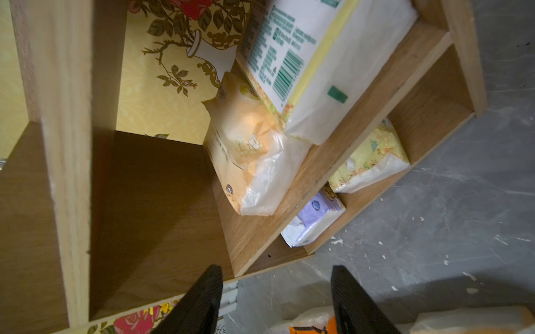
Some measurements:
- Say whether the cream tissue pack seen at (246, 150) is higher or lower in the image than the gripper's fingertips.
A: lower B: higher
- B
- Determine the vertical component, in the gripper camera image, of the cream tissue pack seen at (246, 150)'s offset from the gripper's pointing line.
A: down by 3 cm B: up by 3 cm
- B
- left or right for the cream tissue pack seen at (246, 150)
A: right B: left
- B
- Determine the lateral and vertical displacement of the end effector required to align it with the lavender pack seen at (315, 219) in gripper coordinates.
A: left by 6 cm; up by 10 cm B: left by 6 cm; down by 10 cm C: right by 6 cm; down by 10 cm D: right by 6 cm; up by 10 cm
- C
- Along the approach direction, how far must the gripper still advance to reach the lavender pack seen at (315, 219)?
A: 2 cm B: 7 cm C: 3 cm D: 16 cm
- D
